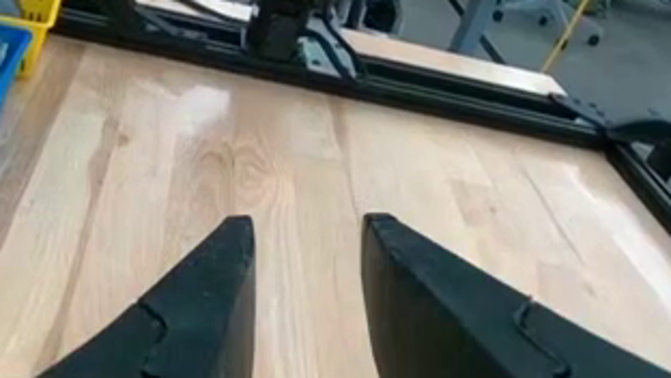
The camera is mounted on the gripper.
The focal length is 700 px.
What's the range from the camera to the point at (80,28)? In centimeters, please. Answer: 60.4
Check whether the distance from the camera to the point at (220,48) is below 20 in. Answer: No
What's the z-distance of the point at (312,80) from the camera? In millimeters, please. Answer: 666
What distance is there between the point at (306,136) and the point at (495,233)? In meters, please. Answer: 0.171
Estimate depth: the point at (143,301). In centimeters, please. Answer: 7.3
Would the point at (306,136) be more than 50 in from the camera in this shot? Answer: No
